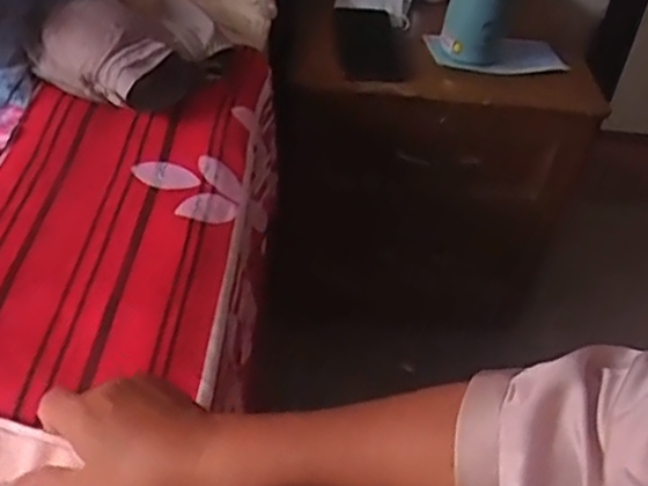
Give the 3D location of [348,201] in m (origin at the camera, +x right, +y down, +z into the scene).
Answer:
(0.036, -0.058, 1.081)

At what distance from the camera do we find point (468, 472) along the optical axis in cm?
40.0

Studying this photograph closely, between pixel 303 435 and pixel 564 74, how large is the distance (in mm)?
765

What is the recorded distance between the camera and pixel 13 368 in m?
0.545

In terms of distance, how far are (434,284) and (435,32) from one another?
37.9 cm

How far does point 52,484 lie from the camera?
0.456 meters

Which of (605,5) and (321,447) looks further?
(605,5)

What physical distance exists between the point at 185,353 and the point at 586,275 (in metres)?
0.908

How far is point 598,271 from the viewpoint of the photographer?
133.6 centimetres

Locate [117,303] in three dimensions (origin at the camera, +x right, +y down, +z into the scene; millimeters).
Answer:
(-158, 47, 605)

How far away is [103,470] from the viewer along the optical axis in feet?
1.446

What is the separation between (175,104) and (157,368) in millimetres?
322

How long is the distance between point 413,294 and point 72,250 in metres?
0.656

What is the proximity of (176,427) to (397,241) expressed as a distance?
73.1 cm

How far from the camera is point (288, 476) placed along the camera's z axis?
42.6cm

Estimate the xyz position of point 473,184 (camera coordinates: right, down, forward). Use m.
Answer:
(0.212, -0.083, 1.074)

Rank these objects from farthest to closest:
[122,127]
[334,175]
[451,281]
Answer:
[451,281] → [334,175] → [122,127]

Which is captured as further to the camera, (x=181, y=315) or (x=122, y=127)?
(x=122, y=127)

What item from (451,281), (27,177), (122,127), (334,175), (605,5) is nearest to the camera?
(27,177)

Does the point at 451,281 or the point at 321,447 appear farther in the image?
the point at 451,281

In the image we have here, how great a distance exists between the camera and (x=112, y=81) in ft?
2.443

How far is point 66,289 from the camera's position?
1.984ft

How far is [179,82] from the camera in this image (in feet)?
2.620
